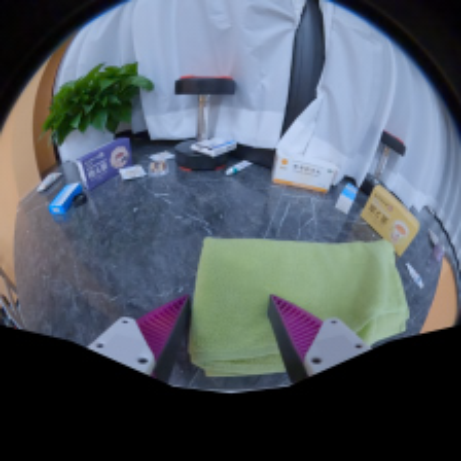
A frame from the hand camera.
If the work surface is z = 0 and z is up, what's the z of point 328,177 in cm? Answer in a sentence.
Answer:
Its height is 4.8 centimeters.
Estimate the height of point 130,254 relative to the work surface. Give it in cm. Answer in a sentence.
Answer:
Its height is 0.0 centimeters.
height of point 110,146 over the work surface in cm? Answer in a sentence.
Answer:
Its height is 9.1 centimeters.
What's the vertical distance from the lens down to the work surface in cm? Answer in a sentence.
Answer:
It's 21.7 centimeters up.
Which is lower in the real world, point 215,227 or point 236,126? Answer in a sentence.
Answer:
Point 215,227 is lower.
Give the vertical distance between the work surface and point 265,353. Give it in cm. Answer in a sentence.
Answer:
It's 2.2 centimeters up.
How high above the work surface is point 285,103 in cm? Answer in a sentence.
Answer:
Its height is 21.0 centimeters.
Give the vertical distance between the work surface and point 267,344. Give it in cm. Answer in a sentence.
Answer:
Its height is 2.6 centimeters.
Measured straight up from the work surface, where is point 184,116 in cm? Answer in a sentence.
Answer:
Its height is 12.9 centimeters.
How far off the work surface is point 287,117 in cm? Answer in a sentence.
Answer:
Its height is 16.9 centimeters.
